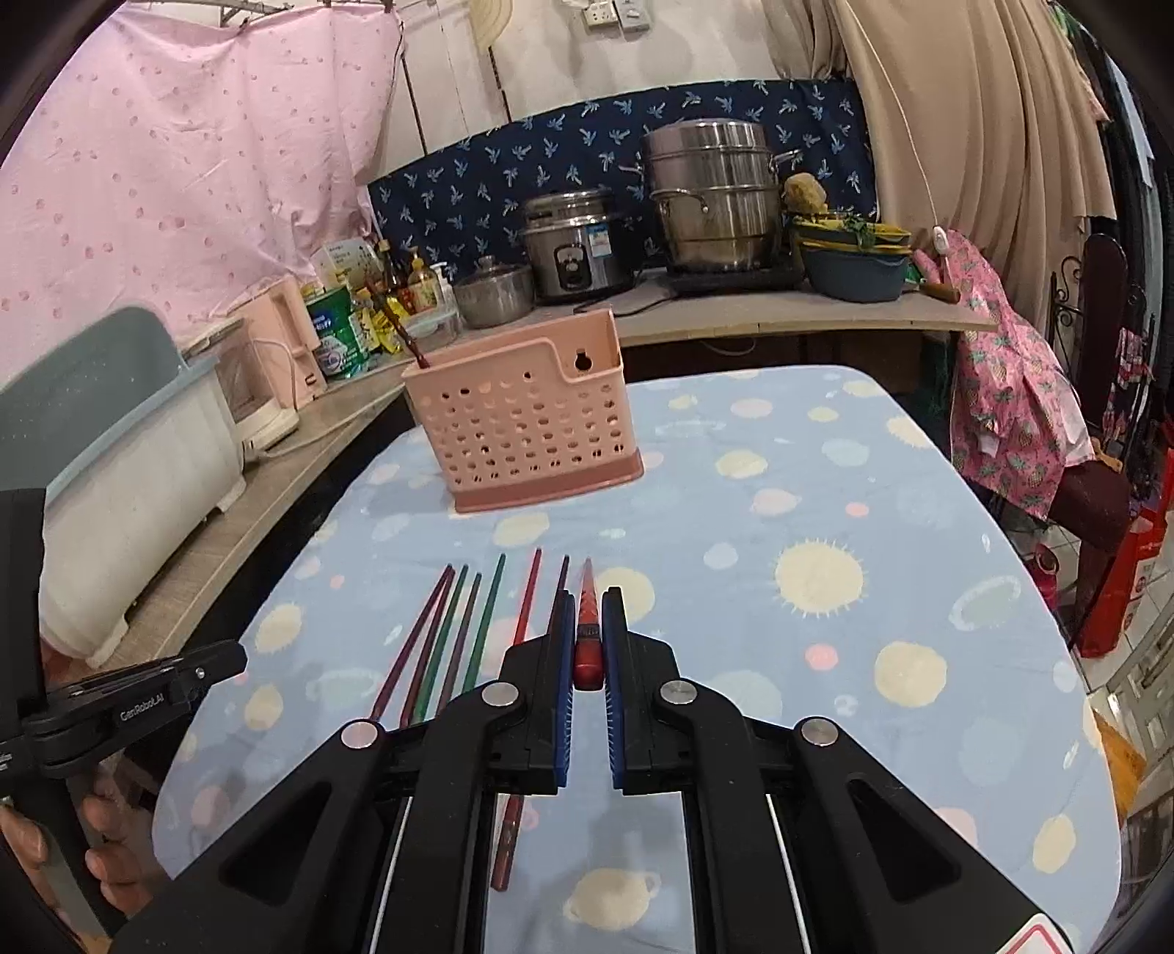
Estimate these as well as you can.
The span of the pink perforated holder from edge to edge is eighteen centimetres.
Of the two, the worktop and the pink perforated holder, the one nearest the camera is the worktop.
